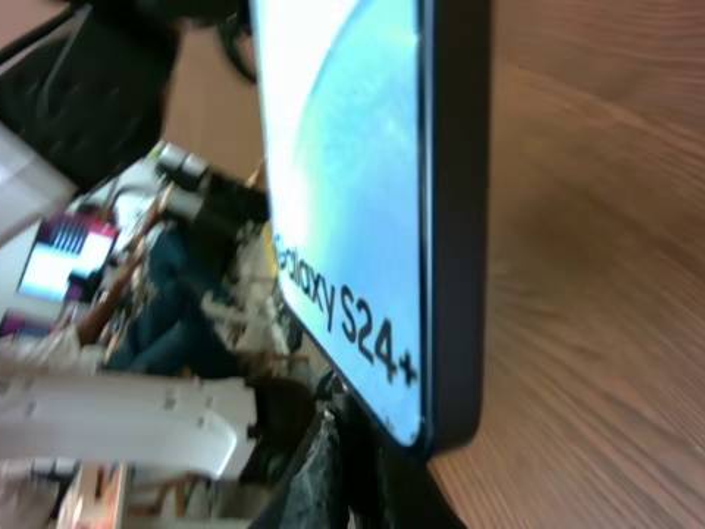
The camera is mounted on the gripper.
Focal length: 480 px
The spot at x=476, y=497 is how far from the camera? Roughly is fine. Answer: 382 millimeters
The spot at x=223, y=169 is how far from the camera? Roughly is fine. Answer: 851 millimeters
The spot at x=68, y=175 is how far from the camera? Roughly is fine. Answer: 220 millimeters
The spot at x=500, y=400 is how far from the camera? Roughly is fine. Answer: 395 millimeters
The spot at x=175, y=199 is how far from the camera? Roughly is fine. Answer: 3339 millimeters
The spot at x=613, y=387 is how far from the camera? Roughly is fine. Answer: 321 millimeters
